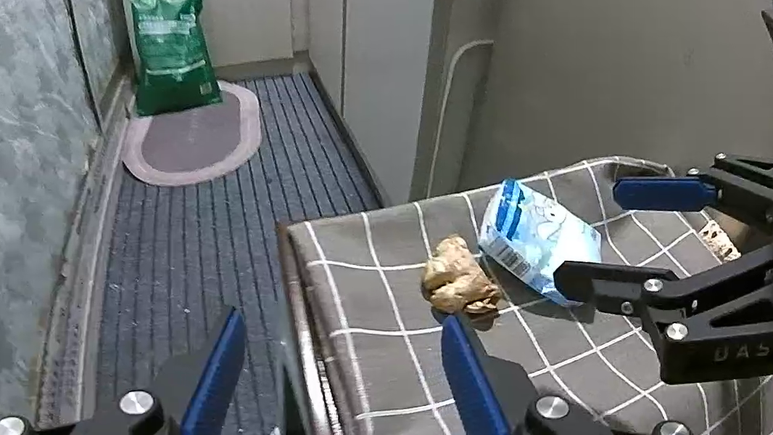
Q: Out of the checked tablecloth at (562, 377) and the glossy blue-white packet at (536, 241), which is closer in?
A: the checked tablecloth
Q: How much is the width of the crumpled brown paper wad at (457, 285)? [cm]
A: 3.3 centimetres
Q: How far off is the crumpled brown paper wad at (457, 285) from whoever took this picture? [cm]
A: 21.8 centimetres
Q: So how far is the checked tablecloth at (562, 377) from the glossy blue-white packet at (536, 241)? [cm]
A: 7.8 centimetres
